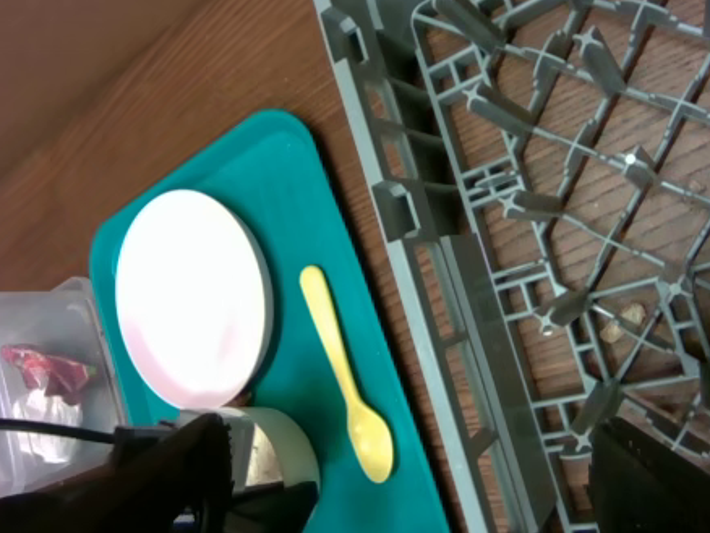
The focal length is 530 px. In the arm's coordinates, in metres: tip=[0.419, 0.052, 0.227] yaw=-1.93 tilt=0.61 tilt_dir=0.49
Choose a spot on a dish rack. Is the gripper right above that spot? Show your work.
Dish rack: at (508, 123)
Where the gripper would land: (578, 314)
Gap right in the image ≈ -0.041 m
Gap up in the image ≈ 0.095 m
Image right, in the arm's axes = (cos(yaw), sin(yaw)) = (cos(-1.93), sin(-1.93)) = (-0.352, -0.936)
Image up, in the arm's axes = (-sin(yaw), cos(yaw)) = (0.936, -0.352)
Move = gap right × image right + gap up × image up = -0.041 × (-0.352, -0.936) + 0.095 × (0.936, -0.352) = (0.103, 0.005) m
Target = tip + move = (0.419, 0.052) + (0.103, 0.005) = (0.522, 0.057) m
Length of the move = √(0.103² + 0.005²) = 0.103 m
Lined up (within 0.02 m)? 0.103 ≥ 0.02, so no
